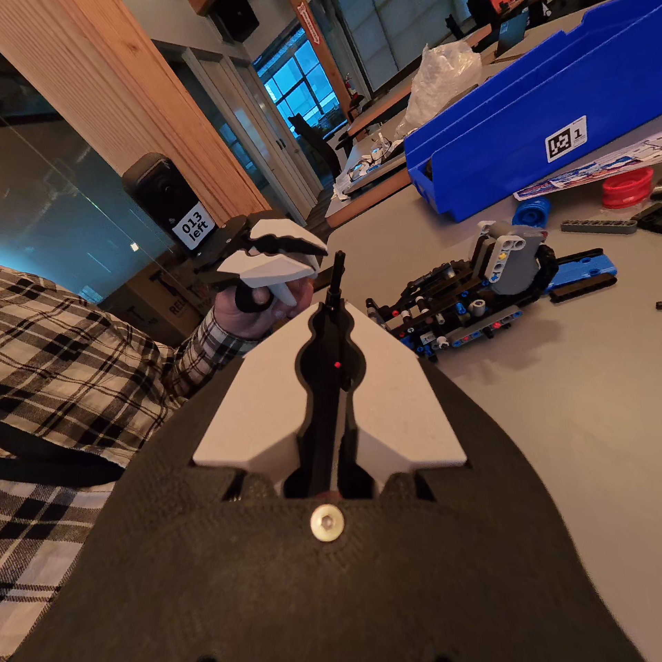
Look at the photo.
1. Camera distance of the spot at (x=104, y=385)?
266 millimetres
2. Can you tell how much farther the camera is from the spot at (x=21, y=140) than from the spot at (x=88, y=370)?
2057 millimetres
3. What's the z-distance of the spot at (x=560, y=178) from the camera?
324 millimetres
4. What's the camera depth reading for the spot at (x=75, y=377)?
253 millimetres
5. The spot at (x=642, y=317) is less than 90 millimetres from camera, true? Yes or no?
no
